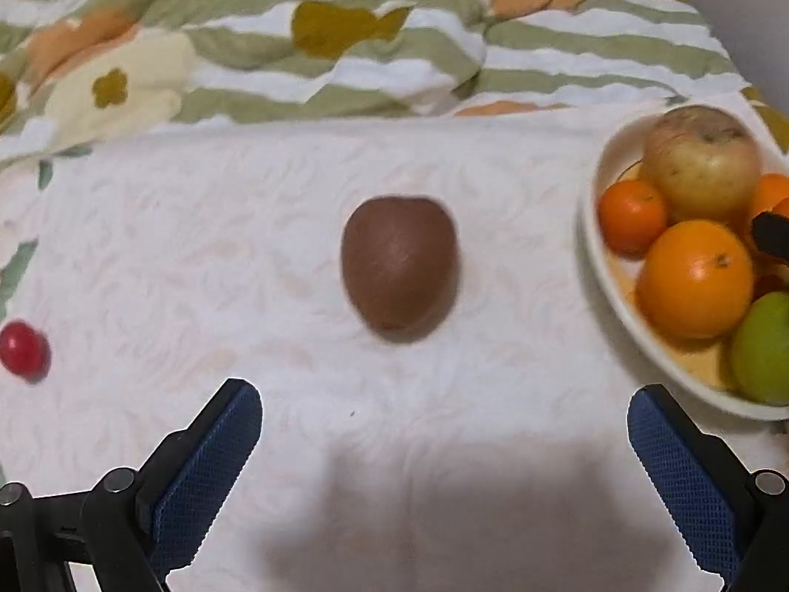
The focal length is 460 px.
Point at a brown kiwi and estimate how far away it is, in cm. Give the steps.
Position in the image: (398, 256)
Endpoints: (399, 196), (399, 336)
Size in the image = 336 - 196 = 140 px
True size: about 6.1 cm
Depth = focal length * true size / size in the image = 460 * 6.1 / 140 = 20.0 cm
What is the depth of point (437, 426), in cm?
18.8
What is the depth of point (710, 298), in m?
0.175
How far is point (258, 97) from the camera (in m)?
0.535
